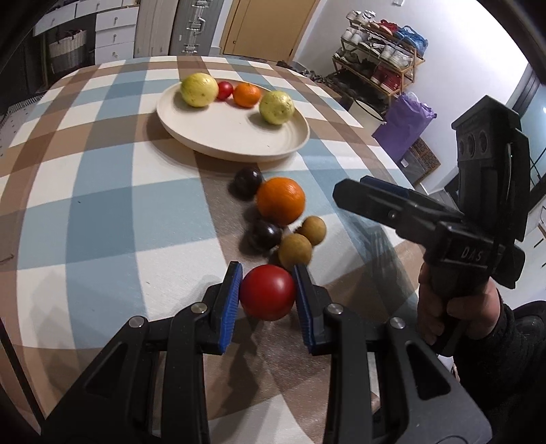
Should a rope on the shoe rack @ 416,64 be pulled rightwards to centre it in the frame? no
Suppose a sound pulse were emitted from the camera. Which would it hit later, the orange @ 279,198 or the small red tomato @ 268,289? the orange
